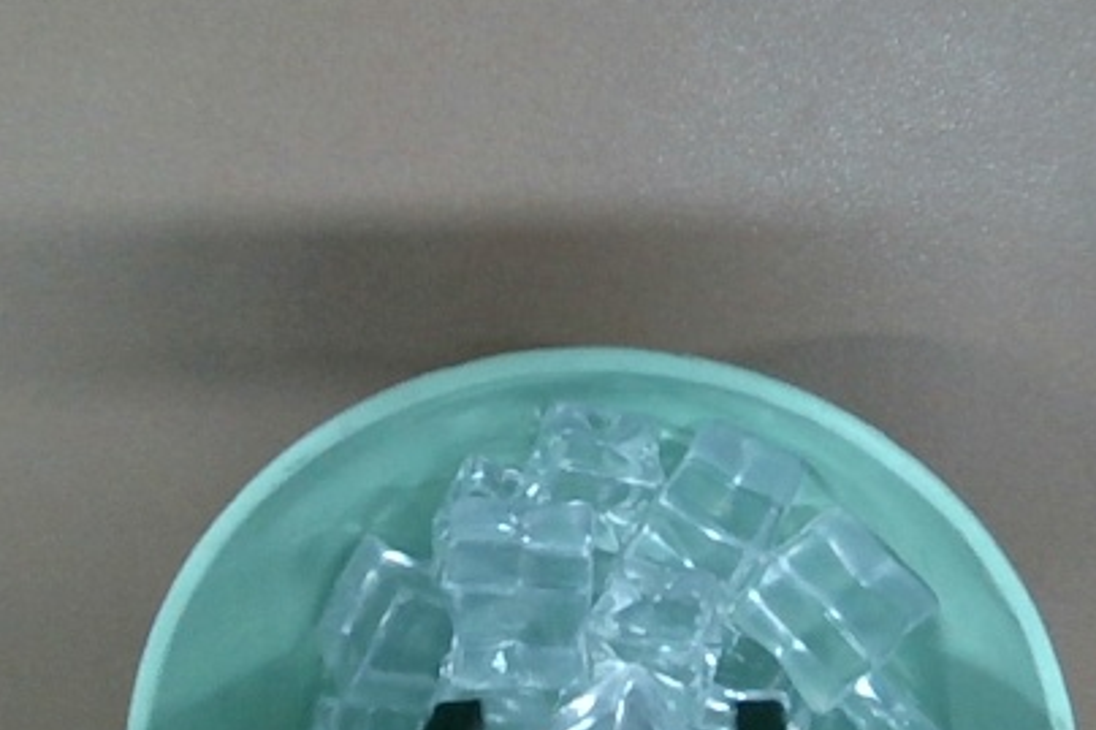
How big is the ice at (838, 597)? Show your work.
True span ≈ 2.6 cm
Opposite edges: (776, 656), (887, 552)
Span in pixels = sqrt((887 - 776)^2 + (656 - 552)^2) = 152 px
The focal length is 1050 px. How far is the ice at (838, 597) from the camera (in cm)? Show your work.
Depth = focal length * true span / span in pixels = 1050 * 2.6 / 152 = 18.0 cm
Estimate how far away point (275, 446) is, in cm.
19.8
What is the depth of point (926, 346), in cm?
19.3
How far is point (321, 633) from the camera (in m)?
0.18
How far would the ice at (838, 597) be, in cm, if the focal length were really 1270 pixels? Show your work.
Depth = focal length * true span / span in pixels = 1270 * 2.6 / 152 = 21.7 cm
